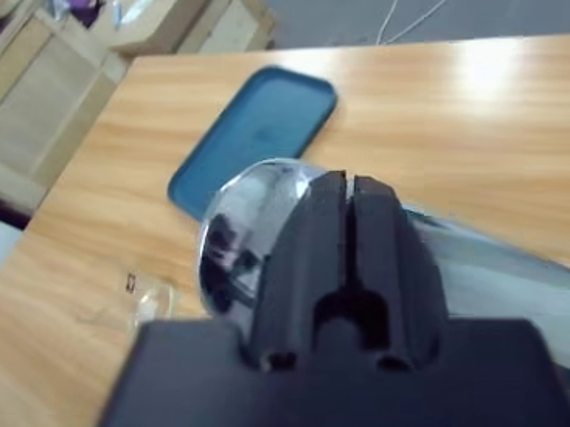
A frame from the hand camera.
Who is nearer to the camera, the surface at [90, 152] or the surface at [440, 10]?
The surface at [90, 152].

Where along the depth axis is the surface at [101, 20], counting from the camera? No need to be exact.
142 cm.

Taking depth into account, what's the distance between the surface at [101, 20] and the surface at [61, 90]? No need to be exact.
47 cm.

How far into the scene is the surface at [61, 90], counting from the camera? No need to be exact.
106 cm.

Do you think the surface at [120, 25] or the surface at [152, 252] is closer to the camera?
The surface at [152, 252].

